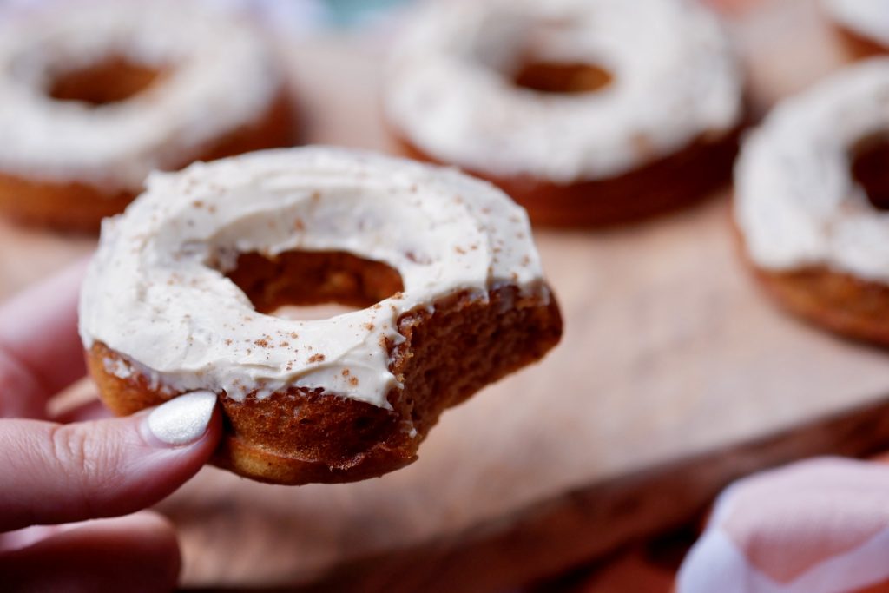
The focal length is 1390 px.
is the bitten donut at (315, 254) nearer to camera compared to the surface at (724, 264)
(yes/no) yes
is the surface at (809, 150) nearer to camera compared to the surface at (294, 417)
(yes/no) no
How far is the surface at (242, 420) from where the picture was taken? 8.8in from the camera.
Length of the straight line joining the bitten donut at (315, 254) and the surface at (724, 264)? About 4.9in apart.
